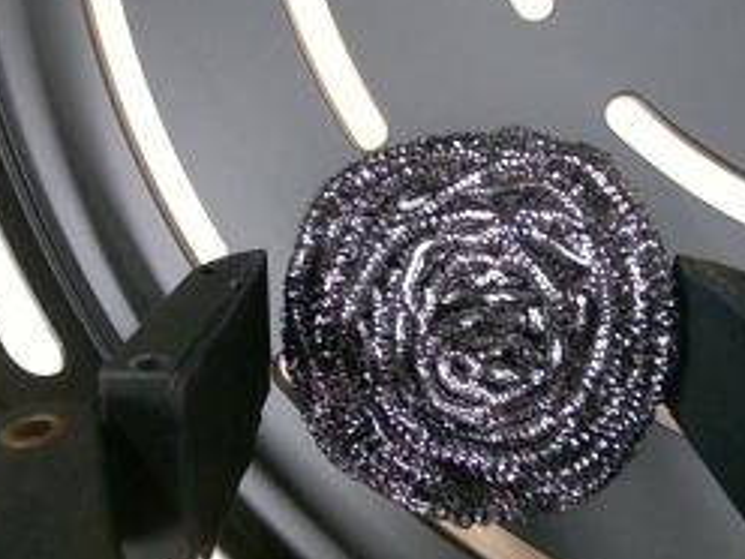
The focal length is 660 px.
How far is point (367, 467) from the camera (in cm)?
8.3
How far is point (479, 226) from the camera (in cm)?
7.7
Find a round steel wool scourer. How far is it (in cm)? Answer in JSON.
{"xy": [479, 305], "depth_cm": 7.7}
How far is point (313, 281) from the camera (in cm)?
8.2
